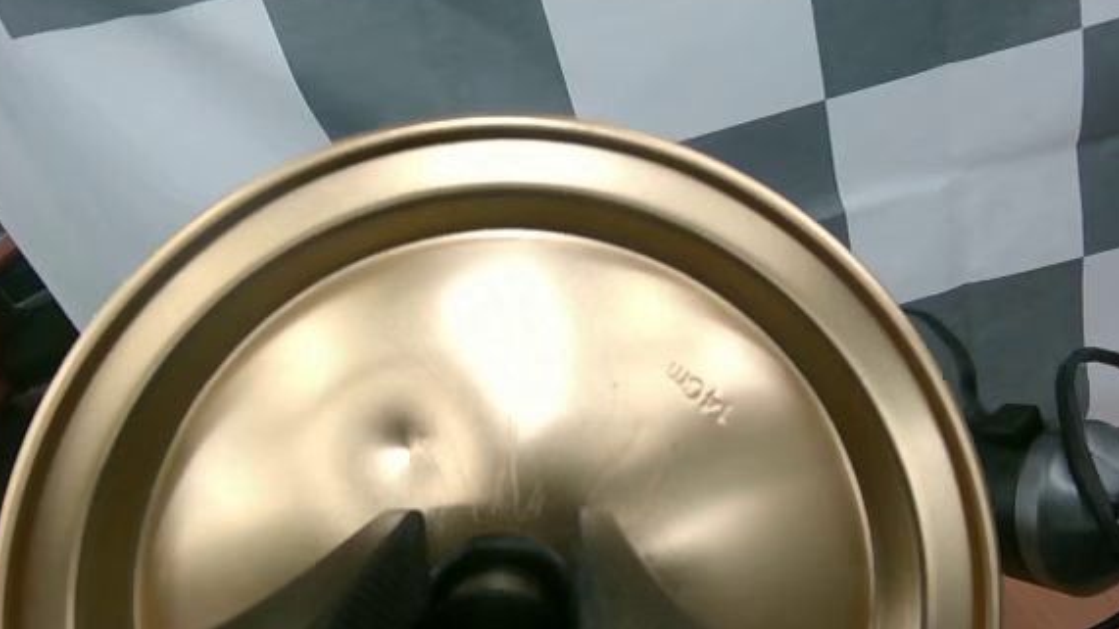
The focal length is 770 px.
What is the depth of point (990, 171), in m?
0.51
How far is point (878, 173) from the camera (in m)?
0.51
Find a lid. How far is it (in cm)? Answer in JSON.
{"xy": [481, 324], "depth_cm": 14.8}
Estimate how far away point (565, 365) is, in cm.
14.7
